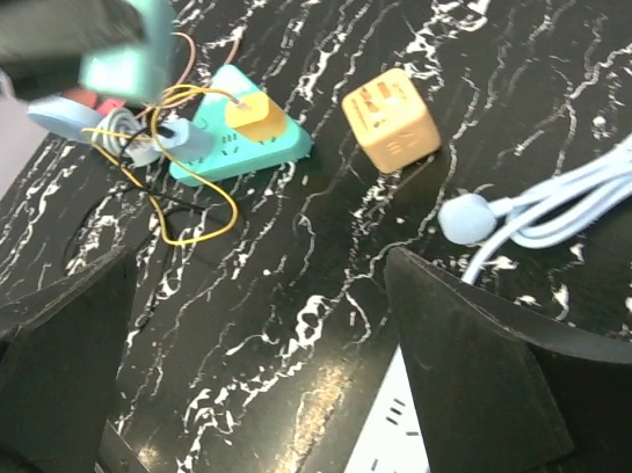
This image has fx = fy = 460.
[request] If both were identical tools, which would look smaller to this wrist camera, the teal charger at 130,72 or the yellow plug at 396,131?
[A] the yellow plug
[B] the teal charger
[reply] [A] the yellow plug
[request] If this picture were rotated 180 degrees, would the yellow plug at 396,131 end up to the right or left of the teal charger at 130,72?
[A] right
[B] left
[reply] [B] left
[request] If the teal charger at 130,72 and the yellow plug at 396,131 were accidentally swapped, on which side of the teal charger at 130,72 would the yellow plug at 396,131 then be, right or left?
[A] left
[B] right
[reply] [A] left
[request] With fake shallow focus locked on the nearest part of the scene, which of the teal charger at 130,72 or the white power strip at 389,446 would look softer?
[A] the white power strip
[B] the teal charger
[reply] [A] the white power strip
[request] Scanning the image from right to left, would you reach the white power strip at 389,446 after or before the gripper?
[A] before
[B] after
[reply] [A] before
